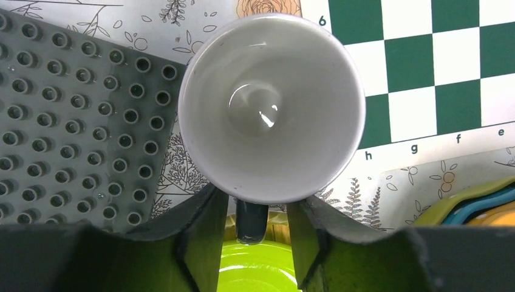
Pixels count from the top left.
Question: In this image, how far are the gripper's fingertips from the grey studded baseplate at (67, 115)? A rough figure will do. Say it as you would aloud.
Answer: Twelve centimetres

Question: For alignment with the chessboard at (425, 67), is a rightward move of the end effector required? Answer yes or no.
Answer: Yes

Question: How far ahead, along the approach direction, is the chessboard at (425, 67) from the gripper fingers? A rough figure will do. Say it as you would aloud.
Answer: Eight centimetres

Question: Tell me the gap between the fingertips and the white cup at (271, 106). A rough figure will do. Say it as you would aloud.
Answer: Four centimetres

